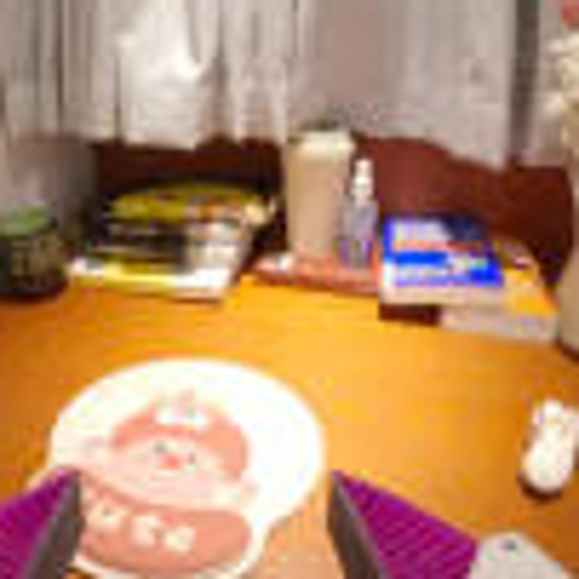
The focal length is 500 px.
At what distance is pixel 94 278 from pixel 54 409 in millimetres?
235

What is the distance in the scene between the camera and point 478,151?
0.519 metres

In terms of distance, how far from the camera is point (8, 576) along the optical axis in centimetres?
8.3

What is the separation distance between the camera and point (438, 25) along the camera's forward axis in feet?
1.865

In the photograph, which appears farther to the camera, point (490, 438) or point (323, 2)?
point (323, 2)

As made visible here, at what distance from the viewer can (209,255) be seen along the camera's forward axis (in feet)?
1.989

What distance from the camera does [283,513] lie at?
1.119 ft

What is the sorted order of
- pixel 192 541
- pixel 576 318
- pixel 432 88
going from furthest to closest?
pixel 432 88 > pixel 576 318 > pixel 192 541

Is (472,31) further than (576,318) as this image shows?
No

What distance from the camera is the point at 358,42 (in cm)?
53.8

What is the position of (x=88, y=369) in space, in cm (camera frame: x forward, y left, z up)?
(47.3, 20.0, -8.2)

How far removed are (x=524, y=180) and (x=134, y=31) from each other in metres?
0.559

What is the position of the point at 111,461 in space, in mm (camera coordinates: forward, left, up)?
(369, 138, -140)

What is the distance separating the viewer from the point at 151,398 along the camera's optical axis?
442mm

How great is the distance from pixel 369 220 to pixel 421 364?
18.6cm

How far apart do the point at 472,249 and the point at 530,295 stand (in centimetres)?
9.7

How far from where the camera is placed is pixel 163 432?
0.403 metres

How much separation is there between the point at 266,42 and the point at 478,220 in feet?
1.330

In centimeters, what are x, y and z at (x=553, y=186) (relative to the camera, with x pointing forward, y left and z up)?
(66.2, -40.1, 14.8)

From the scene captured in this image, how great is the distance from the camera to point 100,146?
2.500 feet

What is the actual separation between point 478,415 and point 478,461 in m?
0.060

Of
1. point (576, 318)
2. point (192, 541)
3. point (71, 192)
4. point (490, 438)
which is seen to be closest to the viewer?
point (192, 541)

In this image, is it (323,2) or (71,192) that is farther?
(71,192)
